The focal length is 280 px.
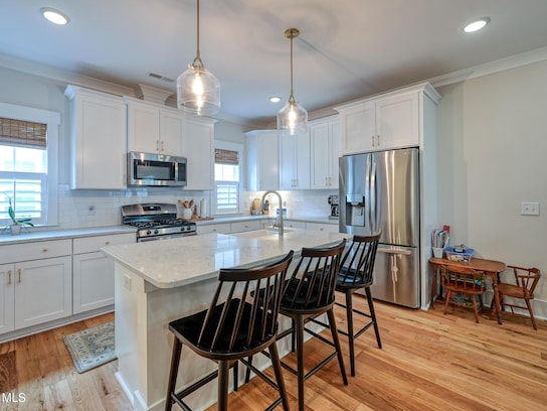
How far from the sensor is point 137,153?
334cm

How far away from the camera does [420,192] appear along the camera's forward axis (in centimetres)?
314

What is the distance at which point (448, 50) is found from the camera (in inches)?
113

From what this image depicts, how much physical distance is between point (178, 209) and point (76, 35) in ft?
7.81

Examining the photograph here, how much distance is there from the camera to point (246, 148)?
517cm

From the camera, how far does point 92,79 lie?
10.5 feet

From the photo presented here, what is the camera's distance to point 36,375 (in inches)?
76.6

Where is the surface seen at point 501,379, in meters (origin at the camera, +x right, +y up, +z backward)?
(1.60, -1.23, -2.08)

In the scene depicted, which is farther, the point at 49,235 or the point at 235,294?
the point at 49,235

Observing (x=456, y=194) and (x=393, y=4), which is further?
(x=456, y=194)

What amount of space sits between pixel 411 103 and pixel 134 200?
3.63m

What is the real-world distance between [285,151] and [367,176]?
1813 mm

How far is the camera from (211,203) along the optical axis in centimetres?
464

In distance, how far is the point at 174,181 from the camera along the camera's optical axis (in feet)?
12.2

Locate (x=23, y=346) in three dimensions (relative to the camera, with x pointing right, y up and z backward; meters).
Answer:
(-2.20, -1.23, -2.31)

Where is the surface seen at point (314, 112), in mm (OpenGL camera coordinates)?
(685, 1607, -4815)

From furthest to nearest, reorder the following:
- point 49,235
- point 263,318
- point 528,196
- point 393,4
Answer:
point 528,196, point 49,235, point 393,4, point 263,318

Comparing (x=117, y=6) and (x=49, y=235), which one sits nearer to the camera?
(x=117, y=6)

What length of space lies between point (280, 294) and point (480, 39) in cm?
302

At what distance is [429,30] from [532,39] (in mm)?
1051

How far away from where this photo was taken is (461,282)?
3197mm

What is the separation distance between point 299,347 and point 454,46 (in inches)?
122

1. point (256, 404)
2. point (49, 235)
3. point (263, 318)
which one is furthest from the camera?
point (49, 235)
